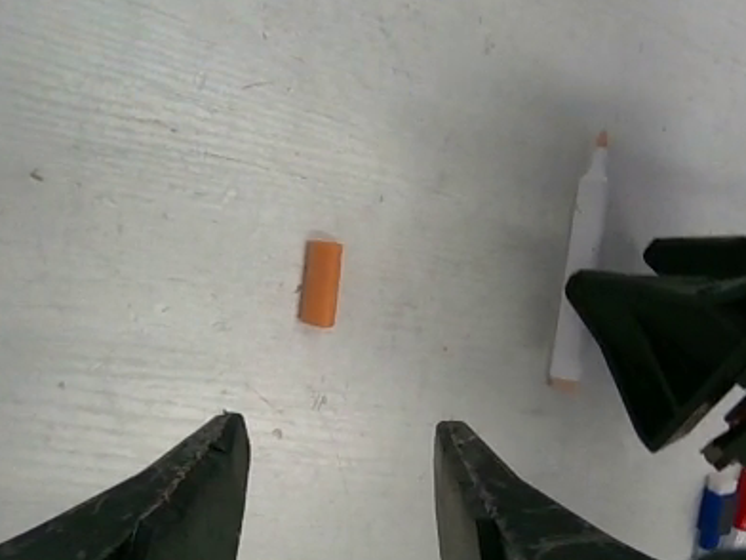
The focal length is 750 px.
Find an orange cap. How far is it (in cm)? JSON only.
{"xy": [322, 273], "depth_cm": 27.0}
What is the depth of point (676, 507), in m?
0.390
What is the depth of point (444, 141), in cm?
28.6
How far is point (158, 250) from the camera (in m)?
0.251
